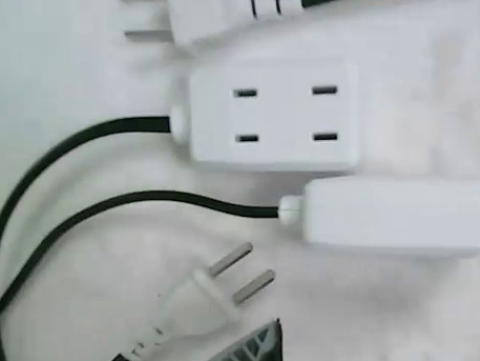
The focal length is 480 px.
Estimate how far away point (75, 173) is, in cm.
14.6
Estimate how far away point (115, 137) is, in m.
0.143
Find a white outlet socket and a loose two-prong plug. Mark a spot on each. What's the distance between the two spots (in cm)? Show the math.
White outlet socket: at (273, 128), depth ≈ 12.3 cm
Loose two-prong plug: at (200, 303), depth ≈ 13.6 cm
Offset across the image ≈ 5.1 cm
Depth offset = 13.6 - 12.3 = 1.3 cm
Distance = √(offset across the image² + depth offset²) = √(5.1² + 1.3²) = 5.3 cm
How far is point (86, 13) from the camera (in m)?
0.136
